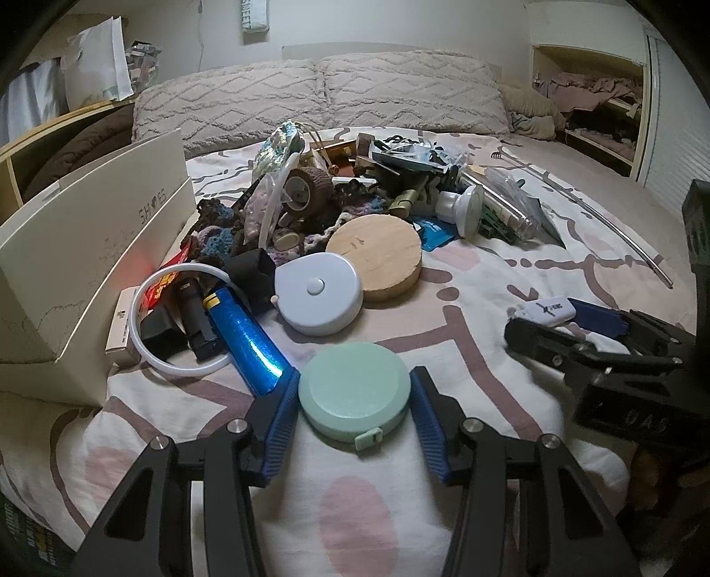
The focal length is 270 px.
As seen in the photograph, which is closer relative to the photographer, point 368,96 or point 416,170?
point 416,170

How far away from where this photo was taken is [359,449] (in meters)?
0.09

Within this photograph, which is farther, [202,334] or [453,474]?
[202,334]

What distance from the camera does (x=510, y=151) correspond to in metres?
0.46

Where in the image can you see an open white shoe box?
(84, 258)

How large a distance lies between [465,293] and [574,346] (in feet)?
0.25

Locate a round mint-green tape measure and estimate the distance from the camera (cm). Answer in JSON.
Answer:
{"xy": [354, 389], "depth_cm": 10.3}

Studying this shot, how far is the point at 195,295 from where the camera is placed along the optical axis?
0.16m

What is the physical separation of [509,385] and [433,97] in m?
0.87

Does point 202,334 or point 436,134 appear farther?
point 436,134

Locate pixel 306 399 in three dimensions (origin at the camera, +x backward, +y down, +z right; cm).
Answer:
(-10.1, 3.8, -1.8)

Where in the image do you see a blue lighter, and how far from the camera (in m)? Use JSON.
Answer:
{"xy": [246, 340], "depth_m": 0.127}

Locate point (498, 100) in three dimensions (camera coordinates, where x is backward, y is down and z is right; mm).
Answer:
(-646, -705, 512)

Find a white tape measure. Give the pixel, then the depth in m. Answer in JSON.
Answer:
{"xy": [317, 295], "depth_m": 0.143}

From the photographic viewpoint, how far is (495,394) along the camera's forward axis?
103 millimetres

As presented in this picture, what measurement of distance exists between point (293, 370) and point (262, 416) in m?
0.03

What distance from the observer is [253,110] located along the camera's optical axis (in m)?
0.57

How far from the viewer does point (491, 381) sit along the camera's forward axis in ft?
0.36

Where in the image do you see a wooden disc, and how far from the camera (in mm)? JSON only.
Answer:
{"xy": [376, 261], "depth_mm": 162}

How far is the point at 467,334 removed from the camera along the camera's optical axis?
0.13 meters

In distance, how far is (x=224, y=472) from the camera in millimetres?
55

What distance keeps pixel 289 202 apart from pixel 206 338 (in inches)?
4.41
